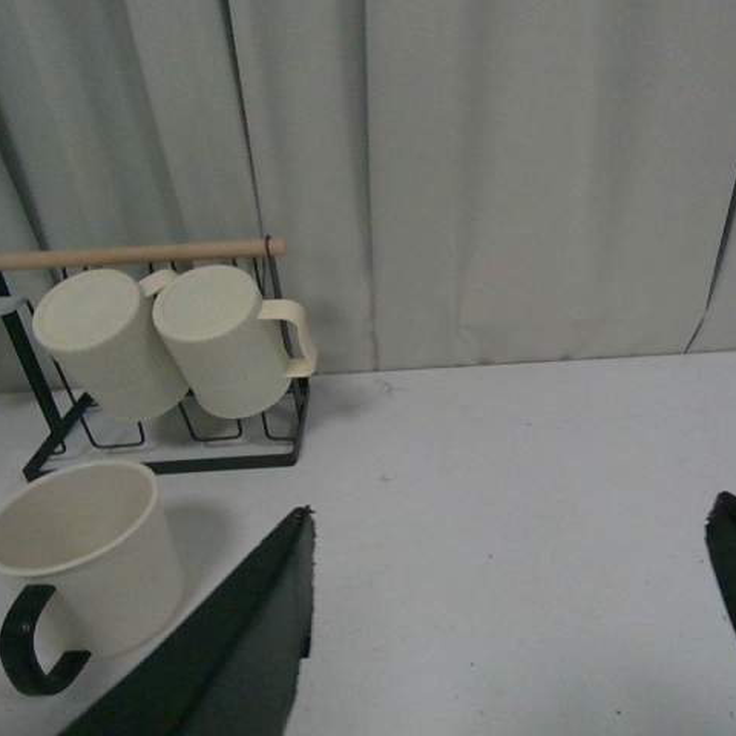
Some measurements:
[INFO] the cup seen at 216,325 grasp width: 9 cm
